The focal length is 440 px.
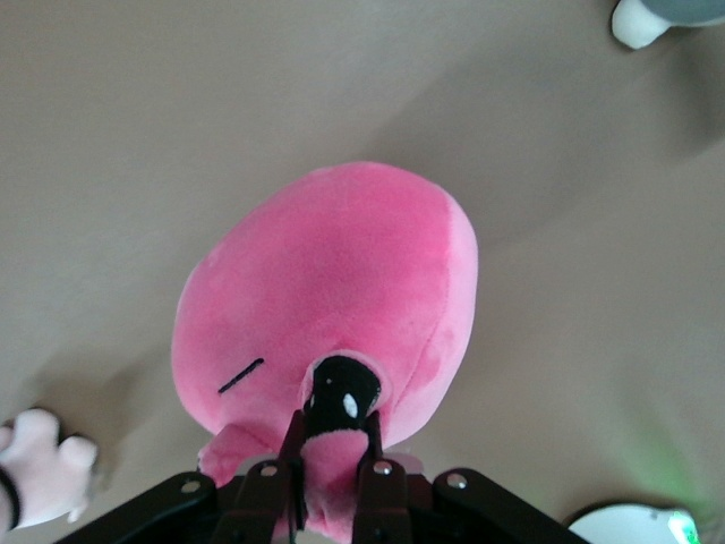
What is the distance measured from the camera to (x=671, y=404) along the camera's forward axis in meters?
0.482

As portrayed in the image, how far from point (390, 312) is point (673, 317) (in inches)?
16.32

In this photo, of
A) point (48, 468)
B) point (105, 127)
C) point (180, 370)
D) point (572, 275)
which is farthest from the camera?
point (48, 468)

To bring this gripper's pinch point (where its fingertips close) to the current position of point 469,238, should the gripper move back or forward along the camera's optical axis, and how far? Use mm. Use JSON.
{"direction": "forward", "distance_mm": 22}

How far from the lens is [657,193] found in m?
0.388

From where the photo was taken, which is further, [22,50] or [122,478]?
[122,478]

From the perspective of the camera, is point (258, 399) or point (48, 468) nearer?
point (258, 399)

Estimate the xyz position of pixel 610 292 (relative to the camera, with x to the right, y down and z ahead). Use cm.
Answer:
(24.1, 1.9, 42.8)

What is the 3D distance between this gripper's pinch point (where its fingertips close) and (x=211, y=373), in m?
0.054

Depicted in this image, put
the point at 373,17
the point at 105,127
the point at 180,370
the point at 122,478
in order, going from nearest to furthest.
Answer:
the point at 180,370, the point at 373,17, the point at 105,127, the point at 122,478

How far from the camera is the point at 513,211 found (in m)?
0.397

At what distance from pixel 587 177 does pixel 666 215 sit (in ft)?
0.284

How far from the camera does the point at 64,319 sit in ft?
1.478

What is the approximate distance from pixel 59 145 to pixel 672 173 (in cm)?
53.8

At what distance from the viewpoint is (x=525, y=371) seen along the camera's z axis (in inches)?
18.39

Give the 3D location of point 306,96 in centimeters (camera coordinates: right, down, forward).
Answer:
(-4.9, -14.6, 36.2)

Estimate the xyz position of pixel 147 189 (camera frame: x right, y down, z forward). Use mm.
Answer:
(-197, -76, 395)

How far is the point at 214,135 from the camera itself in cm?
37.5

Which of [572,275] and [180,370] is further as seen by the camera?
[572,275]

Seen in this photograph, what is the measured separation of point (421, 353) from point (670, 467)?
535 millimetres

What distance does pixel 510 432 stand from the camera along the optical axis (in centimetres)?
50.1

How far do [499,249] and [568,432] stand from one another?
0.246 m

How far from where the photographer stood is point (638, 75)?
1.146 ft

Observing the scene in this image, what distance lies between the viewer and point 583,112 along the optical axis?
1.187 ft

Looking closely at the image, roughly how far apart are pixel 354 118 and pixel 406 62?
0.060 meters

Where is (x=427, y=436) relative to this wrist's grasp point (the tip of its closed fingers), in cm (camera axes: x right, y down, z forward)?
(8.3, 12.9, 34.1)

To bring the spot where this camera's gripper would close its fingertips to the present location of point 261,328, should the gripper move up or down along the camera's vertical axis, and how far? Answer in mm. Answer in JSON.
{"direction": "up", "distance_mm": 39}
